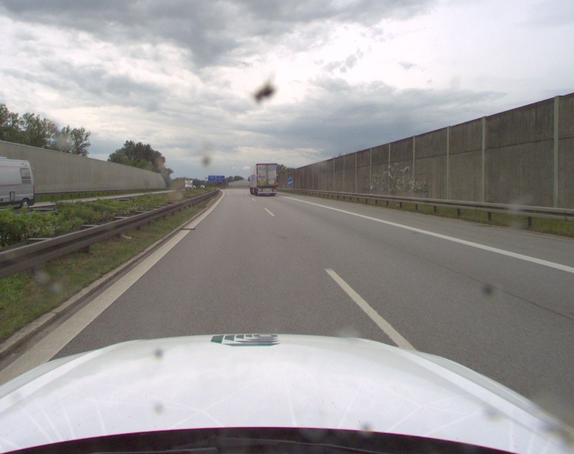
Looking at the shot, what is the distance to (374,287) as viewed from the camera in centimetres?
615

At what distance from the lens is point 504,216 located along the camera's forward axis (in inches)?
624

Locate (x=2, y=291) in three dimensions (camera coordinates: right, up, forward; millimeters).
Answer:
(-3545, -795, 4786)

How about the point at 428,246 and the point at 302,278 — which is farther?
the point at 428,246

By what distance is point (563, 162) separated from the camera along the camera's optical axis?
14319 mm

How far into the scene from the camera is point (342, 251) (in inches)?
364

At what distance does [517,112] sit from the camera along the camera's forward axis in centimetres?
1634

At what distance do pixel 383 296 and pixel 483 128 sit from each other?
15541mm

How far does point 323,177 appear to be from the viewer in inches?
1993

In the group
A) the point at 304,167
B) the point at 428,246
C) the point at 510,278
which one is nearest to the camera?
the point at 510,278

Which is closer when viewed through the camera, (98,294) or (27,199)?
(98,294)

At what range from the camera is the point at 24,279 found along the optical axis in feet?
18.0

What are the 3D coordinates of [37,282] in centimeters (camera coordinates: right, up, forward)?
(-356, -78, 552)

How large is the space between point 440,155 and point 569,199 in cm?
859

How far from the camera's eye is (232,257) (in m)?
8.52

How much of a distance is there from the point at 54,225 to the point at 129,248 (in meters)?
2.17

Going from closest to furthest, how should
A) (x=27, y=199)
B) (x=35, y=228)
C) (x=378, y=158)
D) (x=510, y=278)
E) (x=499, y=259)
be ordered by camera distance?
(x=35, y=228), (x=510, y=278), (x=499, y=259), (x=27, y=199), (x=378, y=158)

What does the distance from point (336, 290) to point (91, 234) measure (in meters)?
4.38

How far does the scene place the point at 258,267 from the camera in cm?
752

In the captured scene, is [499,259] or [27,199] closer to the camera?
[499,259]

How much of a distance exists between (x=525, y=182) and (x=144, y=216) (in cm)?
1380

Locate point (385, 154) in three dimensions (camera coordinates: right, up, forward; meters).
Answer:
(6.95, 5.26, 30.30)

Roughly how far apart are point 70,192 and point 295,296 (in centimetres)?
3626
